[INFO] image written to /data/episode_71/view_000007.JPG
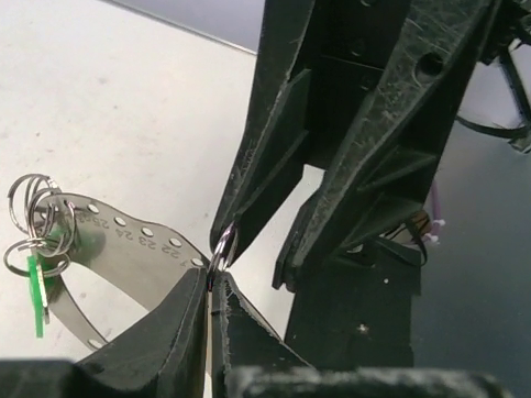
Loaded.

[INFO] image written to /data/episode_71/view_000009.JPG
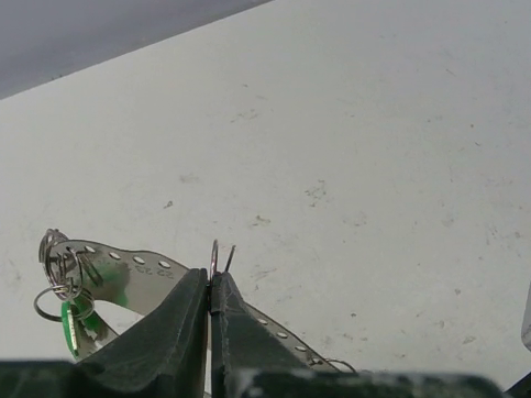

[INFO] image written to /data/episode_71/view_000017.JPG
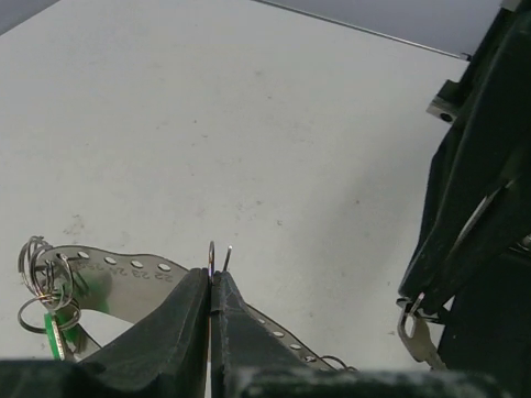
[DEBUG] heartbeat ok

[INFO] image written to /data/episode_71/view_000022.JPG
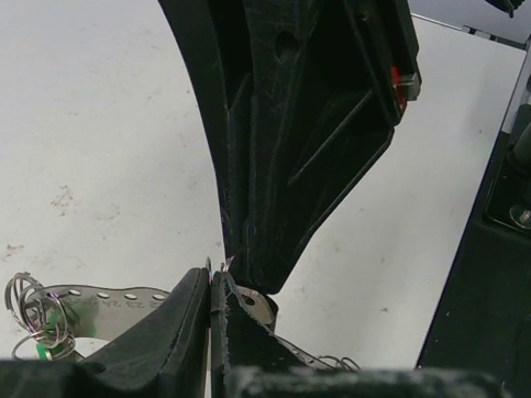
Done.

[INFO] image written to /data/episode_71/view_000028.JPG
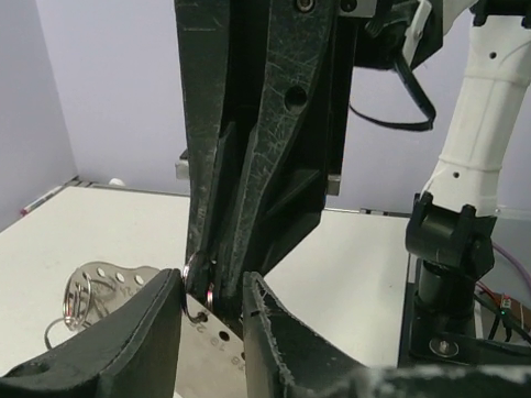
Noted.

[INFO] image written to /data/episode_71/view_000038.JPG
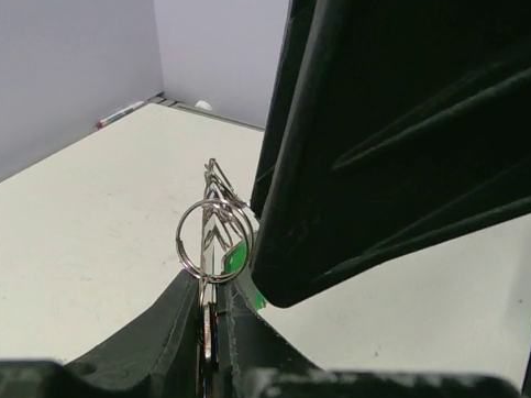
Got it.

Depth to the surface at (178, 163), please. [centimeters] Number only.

73.4

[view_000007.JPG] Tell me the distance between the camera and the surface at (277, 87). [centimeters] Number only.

16.5

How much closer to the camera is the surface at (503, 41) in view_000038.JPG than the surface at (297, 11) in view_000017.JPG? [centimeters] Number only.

69.4

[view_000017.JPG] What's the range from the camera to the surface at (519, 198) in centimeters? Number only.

18.4

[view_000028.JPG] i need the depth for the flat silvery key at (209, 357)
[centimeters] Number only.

15.9

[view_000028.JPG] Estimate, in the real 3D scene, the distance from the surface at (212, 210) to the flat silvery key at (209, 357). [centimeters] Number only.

5.1

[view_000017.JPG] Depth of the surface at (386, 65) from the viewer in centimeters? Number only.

69.4

